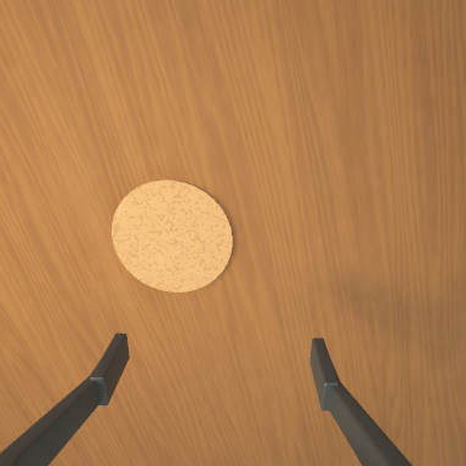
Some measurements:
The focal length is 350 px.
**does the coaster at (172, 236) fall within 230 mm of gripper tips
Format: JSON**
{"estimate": true}

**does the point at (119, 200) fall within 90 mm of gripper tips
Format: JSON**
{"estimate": false}

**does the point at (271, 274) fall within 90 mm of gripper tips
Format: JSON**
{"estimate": false}

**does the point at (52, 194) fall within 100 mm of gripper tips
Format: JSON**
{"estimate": false}

